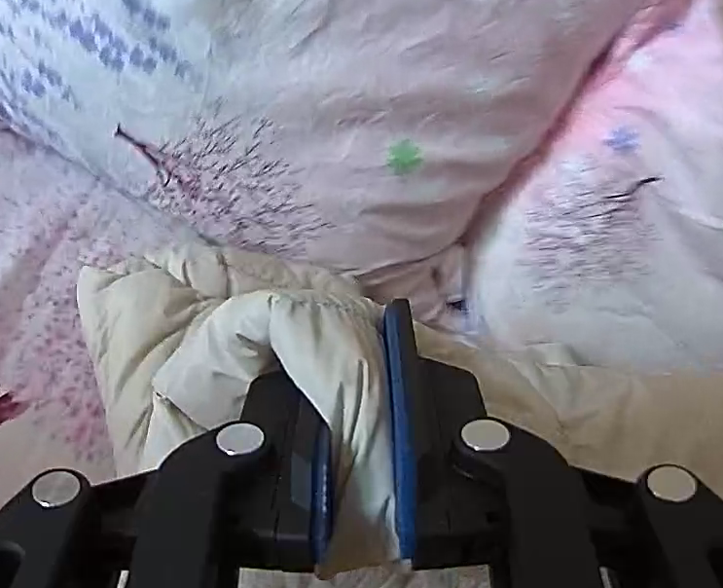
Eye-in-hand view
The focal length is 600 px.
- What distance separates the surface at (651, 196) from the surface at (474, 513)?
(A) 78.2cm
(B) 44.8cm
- B
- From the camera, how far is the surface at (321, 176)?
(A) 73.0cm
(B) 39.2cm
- B
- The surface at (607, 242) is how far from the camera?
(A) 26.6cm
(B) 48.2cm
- B
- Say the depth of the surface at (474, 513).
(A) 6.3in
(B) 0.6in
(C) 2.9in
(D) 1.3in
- C
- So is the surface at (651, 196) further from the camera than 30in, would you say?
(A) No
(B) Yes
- A
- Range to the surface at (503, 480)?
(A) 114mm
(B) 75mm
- B
